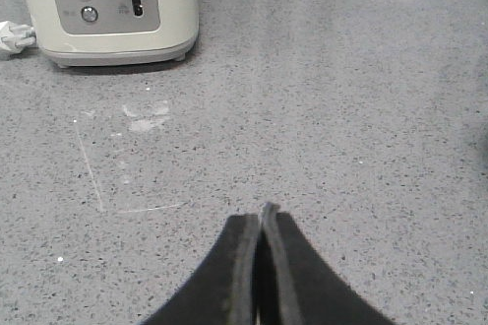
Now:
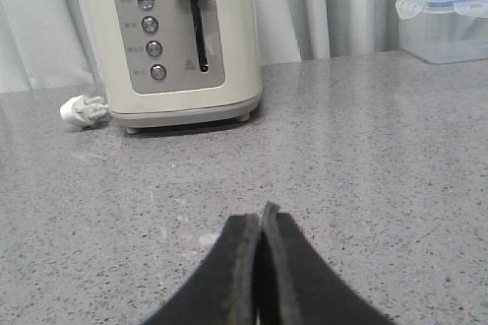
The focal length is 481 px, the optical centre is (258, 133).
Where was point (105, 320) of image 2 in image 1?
[53, 295]
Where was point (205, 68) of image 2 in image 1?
[139, 12]
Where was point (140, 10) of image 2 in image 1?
out of view
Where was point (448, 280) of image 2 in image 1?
[343, 258]
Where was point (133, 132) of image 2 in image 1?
[64, 67]
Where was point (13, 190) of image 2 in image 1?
out of view
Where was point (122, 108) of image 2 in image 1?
[52, 46]
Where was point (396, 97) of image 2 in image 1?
[328, 40]
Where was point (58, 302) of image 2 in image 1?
[8, 275]
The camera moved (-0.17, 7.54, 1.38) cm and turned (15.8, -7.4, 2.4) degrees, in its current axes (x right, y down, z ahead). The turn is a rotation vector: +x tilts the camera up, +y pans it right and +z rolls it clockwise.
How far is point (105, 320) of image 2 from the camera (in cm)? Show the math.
In image 1: (53, 295)
Lens distortion: small
Without the rotation = (53, 295) rotated by (-15.8, 7.4, -2.4) degrees = (110, 458)
Parallax in y = 458 - 320 = 138 px
Pixels from centre = 458 - 133 = 325 px
Depth = (focal length × move down - pixels from centre × move ahead) / parallax = (481 × 7.54 - 325 × 1.38) / 138 = (3626.74 - 448.5) / 138 = 3178.24 / 138 = 23.0 cm
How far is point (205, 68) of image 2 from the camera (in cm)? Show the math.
In image 1: (139, 12)
Lens distortion: small
Without the rotation = (139, 12) rotated by (-15.8, 7.4, -2.4) degrees = (204, 152)
Parallax in y = 152 - 68 = 84 px
Pixels from centre = 152 - 133 = 19 px
Depth = (focal length × move down - pixels from centre × move ahead) / parallax = (481 × 7.54 - 19 × 1.38) / 84 = (3626.74 - 26.22) / 84 = 3600.52 / 84 = 42.9 cm
